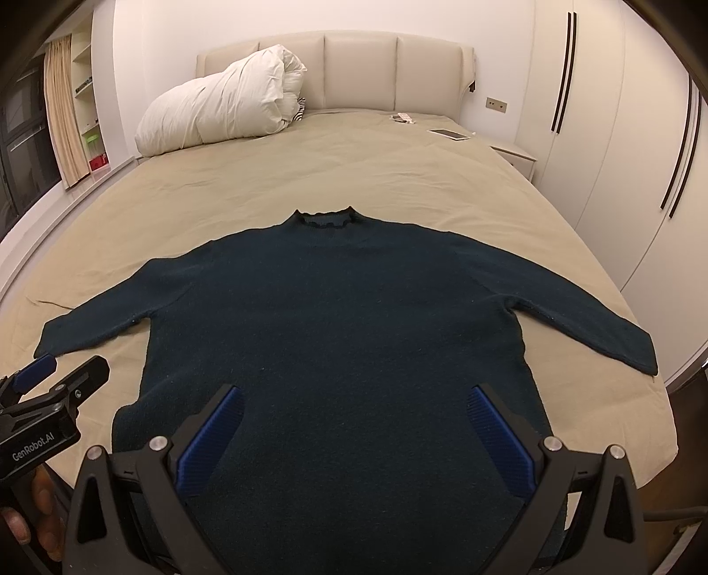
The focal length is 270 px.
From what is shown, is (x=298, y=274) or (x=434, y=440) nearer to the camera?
(x=434, y=440)

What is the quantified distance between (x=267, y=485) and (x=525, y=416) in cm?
25.6

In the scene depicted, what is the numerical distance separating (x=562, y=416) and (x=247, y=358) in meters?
0.356

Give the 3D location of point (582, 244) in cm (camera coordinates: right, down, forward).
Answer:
(54.7, -14.8, 47.3)

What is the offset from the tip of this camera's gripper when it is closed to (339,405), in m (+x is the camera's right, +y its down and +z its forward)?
(-0.015, 0.055, 0.109)

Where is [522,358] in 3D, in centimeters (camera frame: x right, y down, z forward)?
(19.5, 6.1, 26.9)

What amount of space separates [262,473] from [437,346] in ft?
0.710

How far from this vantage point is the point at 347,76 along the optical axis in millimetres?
1261

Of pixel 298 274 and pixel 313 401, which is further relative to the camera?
pixel 298 274

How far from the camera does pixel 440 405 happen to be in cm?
23.8

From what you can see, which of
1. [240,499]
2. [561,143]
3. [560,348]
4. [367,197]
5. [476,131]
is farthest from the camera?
[476,131]

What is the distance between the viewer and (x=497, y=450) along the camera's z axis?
81mm

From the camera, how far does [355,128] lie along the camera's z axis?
3.407 ft

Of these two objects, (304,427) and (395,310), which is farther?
(395,310)

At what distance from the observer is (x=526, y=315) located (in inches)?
12.67

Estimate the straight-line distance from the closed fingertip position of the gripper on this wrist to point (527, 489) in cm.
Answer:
9.2

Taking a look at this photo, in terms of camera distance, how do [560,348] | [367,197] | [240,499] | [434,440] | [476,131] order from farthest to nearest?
1. [476,131]
2. [367,197]
3. [560,348]
4. [434,440]
5. [240,499]

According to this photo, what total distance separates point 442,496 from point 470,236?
0.412 m

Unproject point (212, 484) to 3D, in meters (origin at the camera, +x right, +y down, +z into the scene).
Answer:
(-0.124, 0.156, 0.176)

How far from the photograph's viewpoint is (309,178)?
0.609 m

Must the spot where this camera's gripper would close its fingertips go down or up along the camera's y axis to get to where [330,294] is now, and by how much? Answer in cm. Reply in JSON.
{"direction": "up", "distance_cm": 5.1}

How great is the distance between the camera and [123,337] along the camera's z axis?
27.9 centimetres

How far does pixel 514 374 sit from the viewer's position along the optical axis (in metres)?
0.259

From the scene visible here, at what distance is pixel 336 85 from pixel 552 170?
151.2 centimetres

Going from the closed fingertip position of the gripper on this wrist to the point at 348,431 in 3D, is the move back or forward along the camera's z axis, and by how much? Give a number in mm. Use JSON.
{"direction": "forward", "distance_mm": 93}

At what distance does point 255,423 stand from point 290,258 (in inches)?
9.35

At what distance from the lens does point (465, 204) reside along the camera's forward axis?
21.04 inches
